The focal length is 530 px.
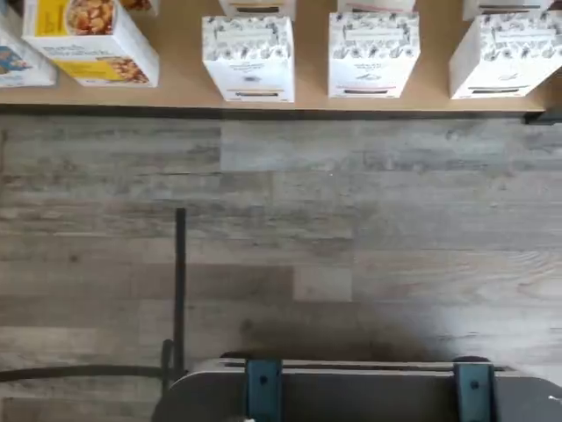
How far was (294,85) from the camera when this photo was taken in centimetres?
91.3

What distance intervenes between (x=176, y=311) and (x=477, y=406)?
0.559m

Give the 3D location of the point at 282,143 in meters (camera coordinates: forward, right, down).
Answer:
(0.979, -0.011, -0.142)

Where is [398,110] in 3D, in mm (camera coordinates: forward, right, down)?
(903, 187, -187)

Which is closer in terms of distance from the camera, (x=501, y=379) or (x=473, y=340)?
(x=501, y=379)

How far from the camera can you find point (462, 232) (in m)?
0.942

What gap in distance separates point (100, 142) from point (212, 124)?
0.215 meters

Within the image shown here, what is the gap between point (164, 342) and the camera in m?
0.955

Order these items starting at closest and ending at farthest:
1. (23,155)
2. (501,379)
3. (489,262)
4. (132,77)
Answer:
(501,379) → (132,77) → (489,262) → (23,155)

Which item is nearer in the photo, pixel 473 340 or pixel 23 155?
pixel 473 340

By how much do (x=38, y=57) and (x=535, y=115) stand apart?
0.841 metres

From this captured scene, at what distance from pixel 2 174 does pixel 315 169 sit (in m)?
0.592

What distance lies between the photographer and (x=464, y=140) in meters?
0.957

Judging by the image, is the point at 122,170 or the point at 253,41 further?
the point at 122,170

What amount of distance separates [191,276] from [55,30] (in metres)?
0.454

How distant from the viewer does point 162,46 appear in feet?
3.052

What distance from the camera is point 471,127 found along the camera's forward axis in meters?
0.959

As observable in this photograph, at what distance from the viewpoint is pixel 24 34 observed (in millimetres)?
736

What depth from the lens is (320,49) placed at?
36.08 inches

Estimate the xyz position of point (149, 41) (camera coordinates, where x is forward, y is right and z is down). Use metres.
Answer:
(0.932, -0.243, -0.312)

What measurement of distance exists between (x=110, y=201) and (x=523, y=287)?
0.758 meters

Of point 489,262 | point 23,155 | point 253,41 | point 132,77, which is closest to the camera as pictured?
point 253,41

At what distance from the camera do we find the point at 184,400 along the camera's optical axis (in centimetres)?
61.8
